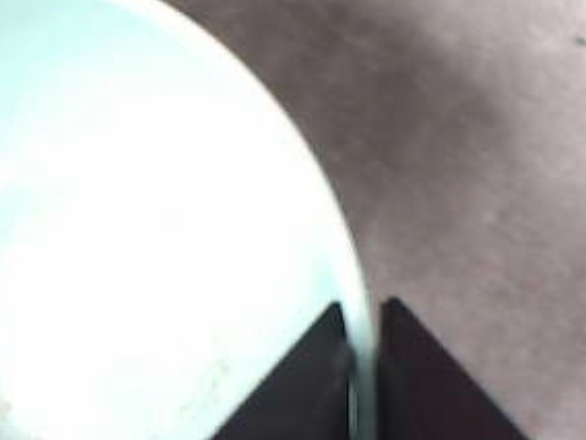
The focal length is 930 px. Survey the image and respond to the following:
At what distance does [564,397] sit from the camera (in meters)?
0.165

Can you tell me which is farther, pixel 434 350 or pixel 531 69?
pixel 531 69

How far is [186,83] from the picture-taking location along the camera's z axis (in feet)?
0.475

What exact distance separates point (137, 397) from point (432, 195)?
0.211 ft

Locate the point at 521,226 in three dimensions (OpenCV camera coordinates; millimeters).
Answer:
(41, 1, 168)

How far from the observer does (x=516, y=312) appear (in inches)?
6.59

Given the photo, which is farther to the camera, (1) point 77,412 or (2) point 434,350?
(1) point 77,412

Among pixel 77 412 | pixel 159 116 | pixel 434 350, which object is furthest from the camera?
pixel 77 412

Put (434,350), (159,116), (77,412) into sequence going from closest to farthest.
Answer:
(434,350)
(159,116)
(77,412)

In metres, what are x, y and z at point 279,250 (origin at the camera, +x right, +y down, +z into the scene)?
(-0.002, 0.005, 0.158)

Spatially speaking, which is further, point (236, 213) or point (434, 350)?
point (236, 213)

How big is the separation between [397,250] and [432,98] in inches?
1.16

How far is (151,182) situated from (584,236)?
7.8 centimetres

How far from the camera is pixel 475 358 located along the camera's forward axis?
0.554 ft

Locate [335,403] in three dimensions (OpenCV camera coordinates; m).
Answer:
(0.004, 0.019, 0.100)

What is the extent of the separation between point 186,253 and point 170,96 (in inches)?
1.29

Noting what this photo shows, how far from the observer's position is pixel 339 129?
17.7 centimetres

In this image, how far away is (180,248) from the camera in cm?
17.0

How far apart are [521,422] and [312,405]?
3.25 inches

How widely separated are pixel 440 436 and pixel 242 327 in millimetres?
82

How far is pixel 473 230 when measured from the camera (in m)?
0.170

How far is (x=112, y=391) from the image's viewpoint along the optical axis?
0.174 meters

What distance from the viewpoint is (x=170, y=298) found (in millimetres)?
172
